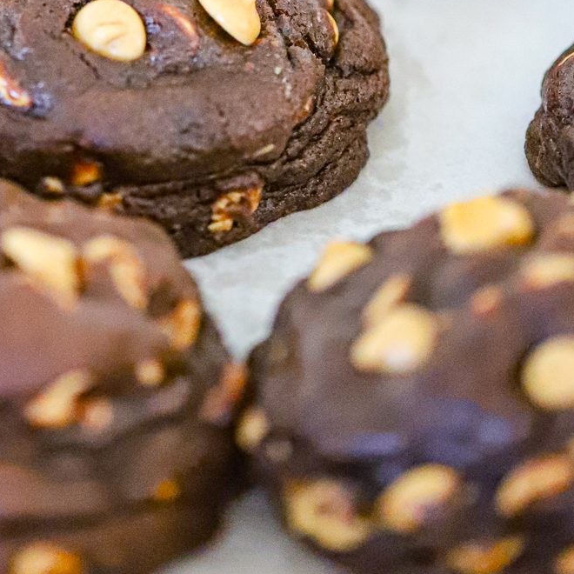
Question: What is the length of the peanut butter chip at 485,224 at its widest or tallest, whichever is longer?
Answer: 0.012 metres

